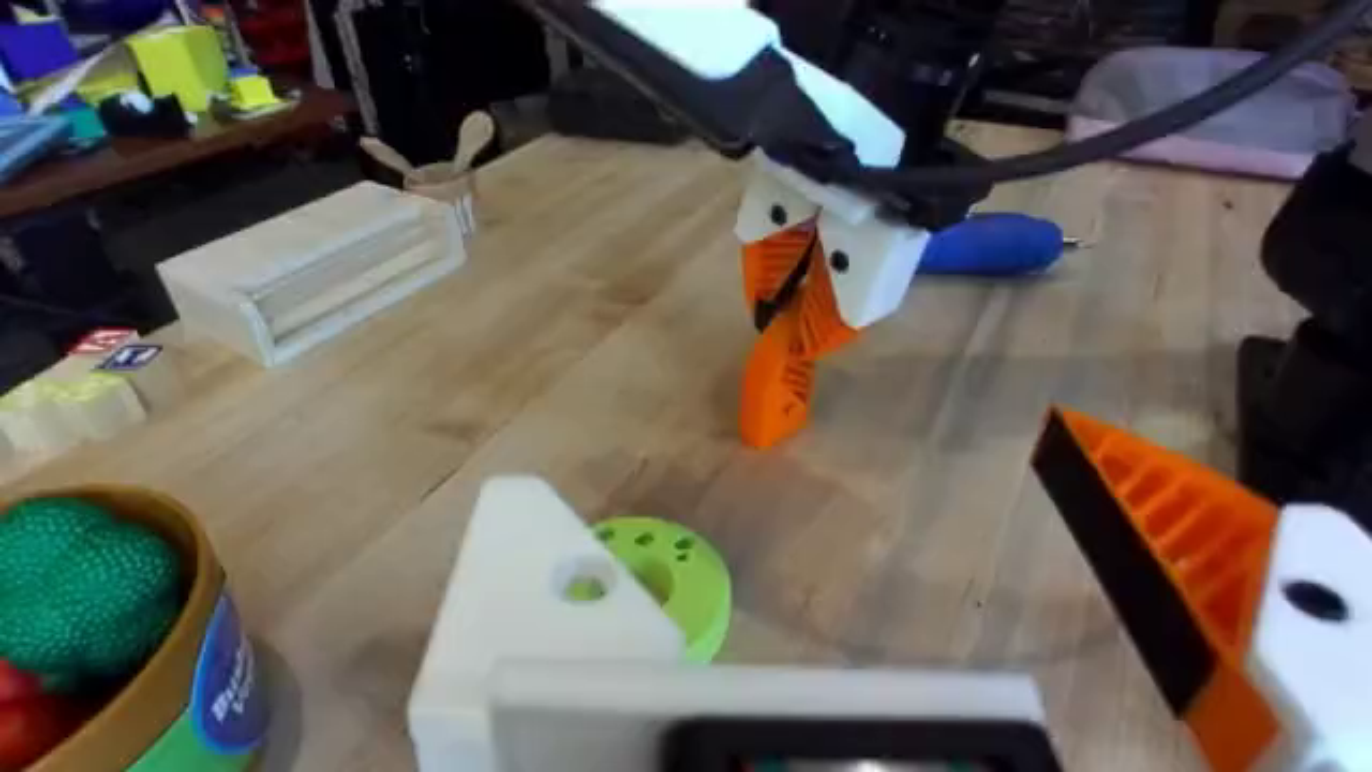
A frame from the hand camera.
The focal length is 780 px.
Query: How far does the wooden block extend at its longest in cm?
Result: 22.0
Query: The green disc or the wooden block, which one's closer?
Result: green disc
Query: In three-dimensional space, how far apart are the blue screwdriver at [987, 243] and the green disc at [667, 580] in cm?
Result: 38.3
Query: Which is further into the scene, the yellow bucket or the bare white holder?
Result: yellow bucket
